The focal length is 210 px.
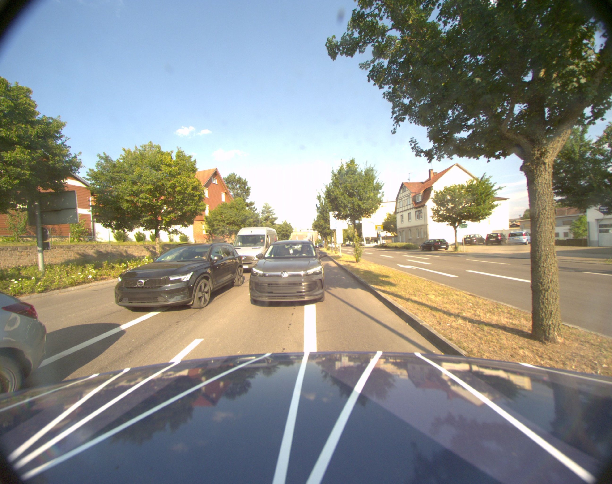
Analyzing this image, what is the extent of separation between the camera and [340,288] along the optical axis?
7636mm

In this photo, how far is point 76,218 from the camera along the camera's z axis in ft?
30.5

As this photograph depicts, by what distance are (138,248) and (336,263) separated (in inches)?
786

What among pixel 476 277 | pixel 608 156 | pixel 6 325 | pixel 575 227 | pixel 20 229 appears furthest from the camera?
pixel 575 227

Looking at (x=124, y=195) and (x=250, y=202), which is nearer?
(x=124, y=195)

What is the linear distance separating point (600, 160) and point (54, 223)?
26.1 m

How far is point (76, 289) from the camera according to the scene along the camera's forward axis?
27.5 feet

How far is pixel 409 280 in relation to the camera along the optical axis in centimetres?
797

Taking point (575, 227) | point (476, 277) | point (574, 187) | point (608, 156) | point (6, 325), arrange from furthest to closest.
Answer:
point (575, 227)
point (574, 187)
point (608, 156)
point (476, 277)
point (6, 325)

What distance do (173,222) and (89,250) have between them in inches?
313

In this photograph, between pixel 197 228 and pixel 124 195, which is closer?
pixel 124 195

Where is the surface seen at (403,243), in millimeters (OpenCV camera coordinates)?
(15867, -237, 35338)

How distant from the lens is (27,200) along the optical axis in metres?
9.84

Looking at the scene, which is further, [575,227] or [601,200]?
[575,227]

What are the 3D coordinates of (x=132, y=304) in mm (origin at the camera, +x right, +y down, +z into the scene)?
(-3606, 1226, 4435)

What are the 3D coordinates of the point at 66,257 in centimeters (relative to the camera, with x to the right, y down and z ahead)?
(-1828, 96, 1633)

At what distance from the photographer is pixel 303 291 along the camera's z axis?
466 cm

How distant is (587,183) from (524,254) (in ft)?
24.1

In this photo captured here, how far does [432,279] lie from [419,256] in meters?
12.4

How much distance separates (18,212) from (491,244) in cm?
4144

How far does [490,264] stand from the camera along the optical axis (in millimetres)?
12457

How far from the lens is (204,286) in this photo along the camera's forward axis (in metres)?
5.50

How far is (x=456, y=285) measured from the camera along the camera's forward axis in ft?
24.4
